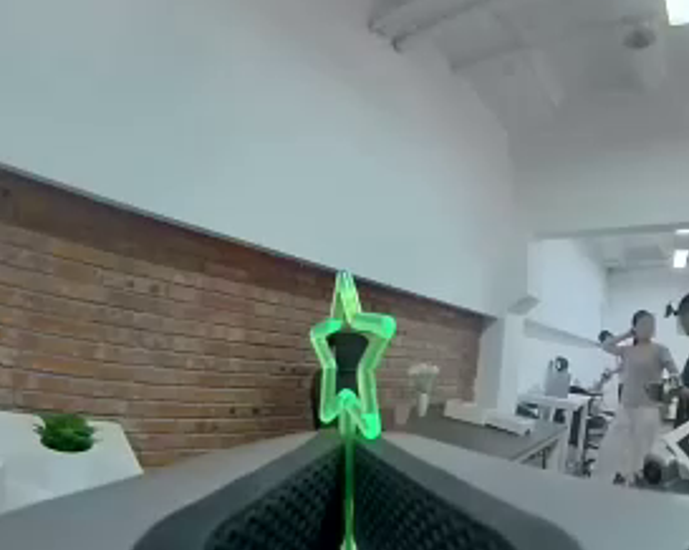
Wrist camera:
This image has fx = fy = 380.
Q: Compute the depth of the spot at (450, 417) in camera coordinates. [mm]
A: Roughly 2095 millimeters.
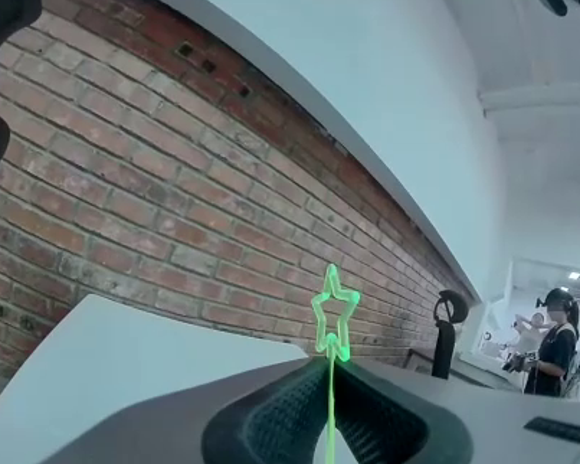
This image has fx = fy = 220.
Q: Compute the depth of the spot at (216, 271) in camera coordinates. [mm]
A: Roughly 583 millimeters.
